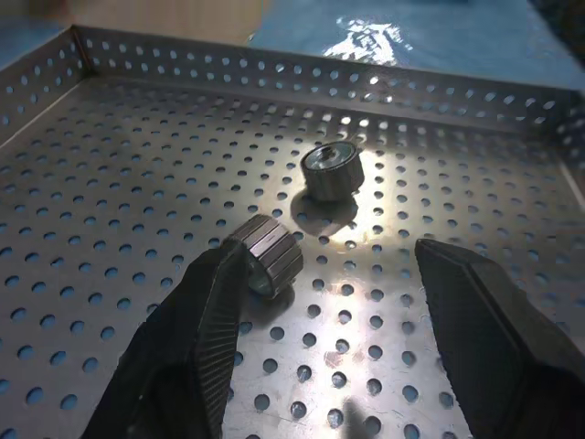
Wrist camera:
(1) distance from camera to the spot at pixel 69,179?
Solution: About 230 mm.
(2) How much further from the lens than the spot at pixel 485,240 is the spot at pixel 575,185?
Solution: About 32 mm.
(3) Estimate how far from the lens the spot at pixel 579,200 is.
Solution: About 236 mm.
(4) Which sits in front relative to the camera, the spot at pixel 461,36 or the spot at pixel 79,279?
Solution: The spot at pixel 79,279.
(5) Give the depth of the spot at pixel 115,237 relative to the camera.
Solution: About 200 mm.
